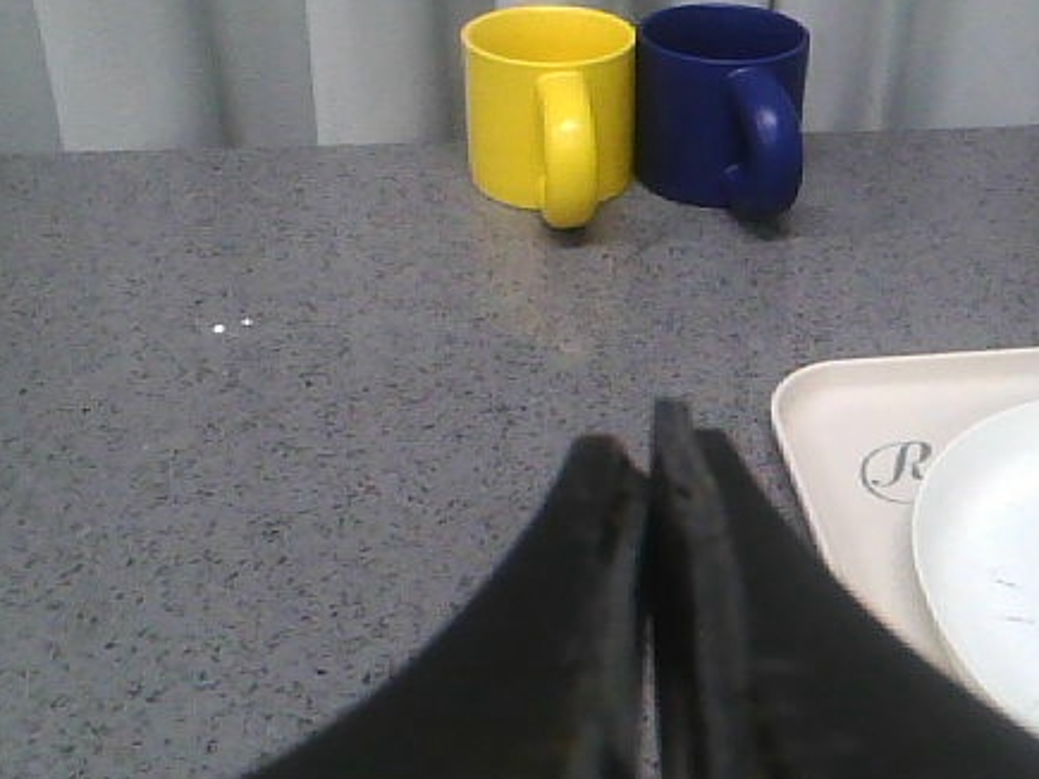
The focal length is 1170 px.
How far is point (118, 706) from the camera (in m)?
0.334
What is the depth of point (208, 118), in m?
0.669
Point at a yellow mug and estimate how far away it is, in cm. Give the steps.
Location: (550, 68)
Edges: (469, 117), (631, 117)
Size in pixels = 631 - 469 = 162 px
True size ≈ 8.3 cm
Depth = focal length × true size / size in pixels = 1170 × 8.3 / 162 = 59.9 cm
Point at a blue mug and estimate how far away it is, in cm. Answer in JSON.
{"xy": [720, 68], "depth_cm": 56.6}
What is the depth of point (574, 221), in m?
0.562
